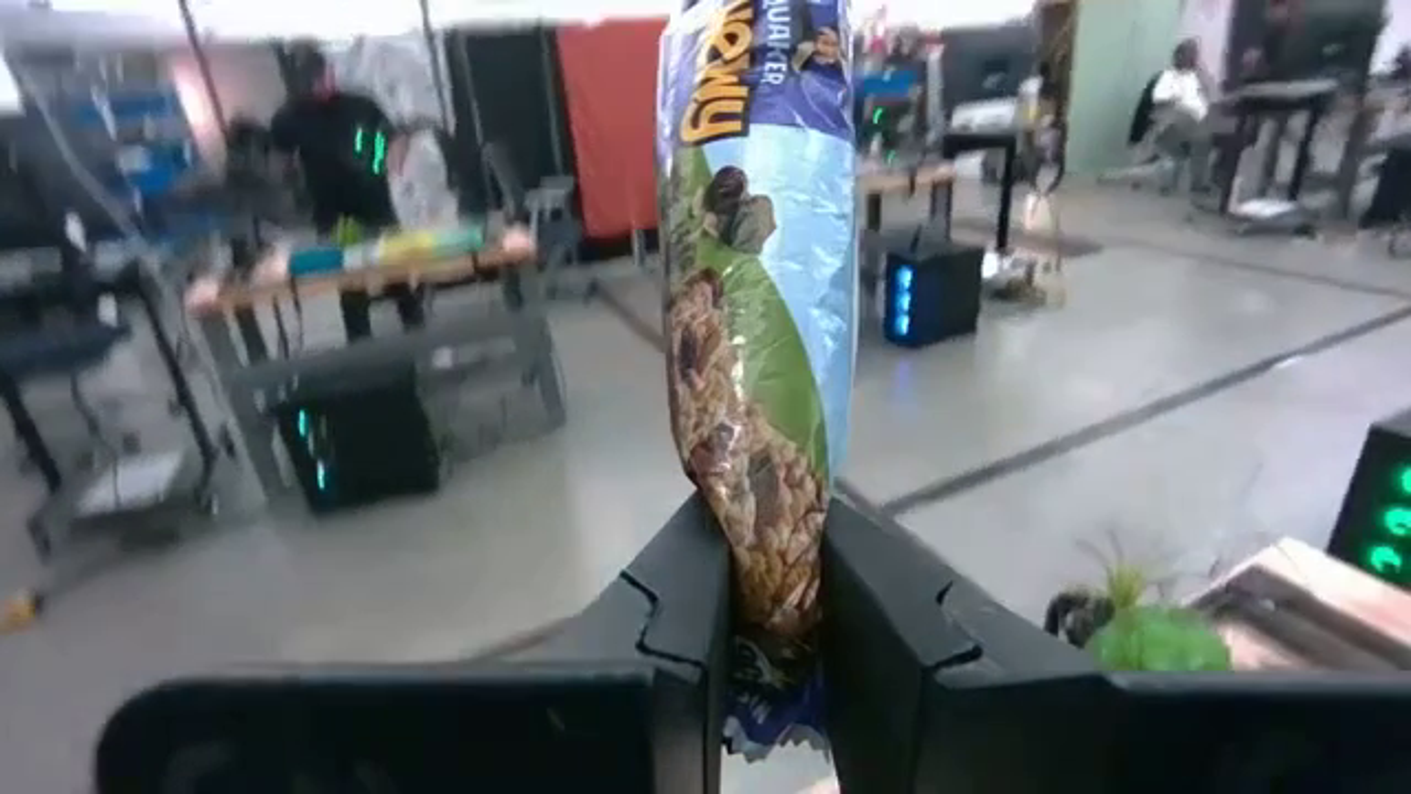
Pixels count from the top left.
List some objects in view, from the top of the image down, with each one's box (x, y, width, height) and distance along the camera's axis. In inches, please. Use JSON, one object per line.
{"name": "red fabric panel", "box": [558, 20, 108, 218], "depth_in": 161.3}
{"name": "black office chair", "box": [1098, 73, 93, 121], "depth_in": 218.4}
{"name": "black desk", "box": [1217, 79, 121, 135], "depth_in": 199.3}
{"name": "black desk", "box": [941, 128, 82, 126], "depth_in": 164.0}
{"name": "black computer tower", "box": [882, 232, 103, 116], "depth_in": 147.8}
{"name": "wooden workbench", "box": [185, 238, 351, 77], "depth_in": 87.5}
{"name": "black desk", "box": [0, 262, 216, 232], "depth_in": 103.8}
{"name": "black computer tower", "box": [273, 366, 168, 148], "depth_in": 103.3}
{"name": "green plant", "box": [1045, 536, 187, 137], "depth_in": 22.4}
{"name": "wooden workbench", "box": [1188, 538, 223, 132], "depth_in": 32.9}

